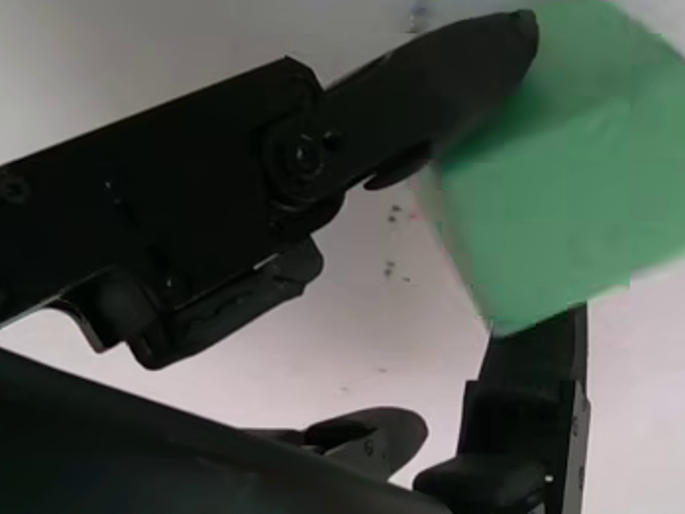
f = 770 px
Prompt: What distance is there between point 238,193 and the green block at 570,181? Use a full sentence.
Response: The Euclidean distance from point 238,193 to the green block at 570,181 measures 0.06 m.

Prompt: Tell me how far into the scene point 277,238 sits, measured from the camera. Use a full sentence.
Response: The photo places point 277,238 at a depth of 0.11 m.

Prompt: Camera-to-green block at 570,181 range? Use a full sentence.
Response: The distance from the camera to the green block at 570,181 is 0.13 m.

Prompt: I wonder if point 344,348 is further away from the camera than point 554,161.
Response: yes

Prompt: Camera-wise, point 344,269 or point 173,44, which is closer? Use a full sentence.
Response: Of point 173,44 and point 344,269, the one nearer the lens is point 173,44.

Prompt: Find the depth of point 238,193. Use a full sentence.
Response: Relative to the camera, point 238,193 sits at a depth of 0.10 m.

